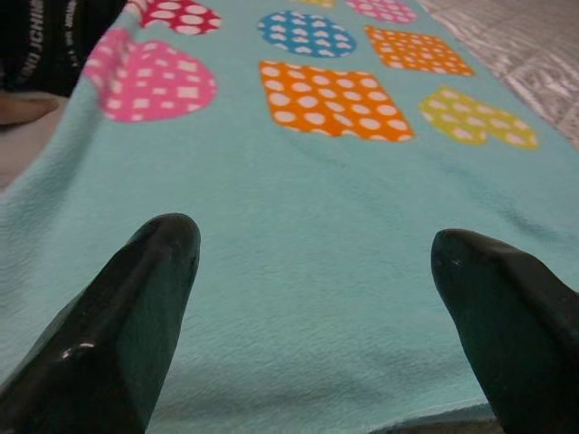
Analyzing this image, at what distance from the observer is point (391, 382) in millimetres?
180

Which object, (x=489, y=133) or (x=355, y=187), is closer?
(x=355, y=187)

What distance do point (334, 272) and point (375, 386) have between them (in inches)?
2.55

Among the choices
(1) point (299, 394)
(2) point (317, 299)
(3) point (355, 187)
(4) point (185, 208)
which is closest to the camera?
(1) point (299, 394)

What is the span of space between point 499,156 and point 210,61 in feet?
0.98

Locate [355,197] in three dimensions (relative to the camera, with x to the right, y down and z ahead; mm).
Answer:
(45, -13, 269)

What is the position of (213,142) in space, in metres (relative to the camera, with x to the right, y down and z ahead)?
(-0.062, -0.056, 0.283)

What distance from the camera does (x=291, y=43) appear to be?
0.45 meters

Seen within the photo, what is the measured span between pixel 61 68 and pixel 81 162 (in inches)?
32.22

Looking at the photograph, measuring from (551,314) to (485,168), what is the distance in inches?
12.06

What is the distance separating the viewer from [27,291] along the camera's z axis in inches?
6.82

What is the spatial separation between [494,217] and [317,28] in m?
0.36

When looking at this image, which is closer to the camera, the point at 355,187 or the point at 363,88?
the point at 355,187

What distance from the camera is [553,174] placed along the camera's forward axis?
34.9 centimetres

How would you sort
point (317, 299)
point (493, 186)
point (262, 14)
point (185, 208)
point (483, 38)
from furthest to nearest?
point (483, 38)
point (262, 14)
point (493, 186)
point (185, 208)
point (317, 299)

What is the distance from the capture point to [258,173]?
267 mm

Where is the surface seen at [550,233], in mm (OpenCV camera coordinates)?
(191, 14, 275)

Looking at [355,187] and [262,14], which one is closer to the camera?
[355,187]

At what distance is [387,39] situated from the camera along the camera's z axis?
533 millimetres

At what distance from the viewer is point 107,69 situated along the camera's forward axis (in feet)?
1.01

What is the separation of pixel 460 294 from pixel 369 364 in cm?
10.8

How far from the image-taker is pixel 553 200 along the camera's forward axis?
0.32m

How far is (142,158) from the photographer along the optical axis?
0.834 ft
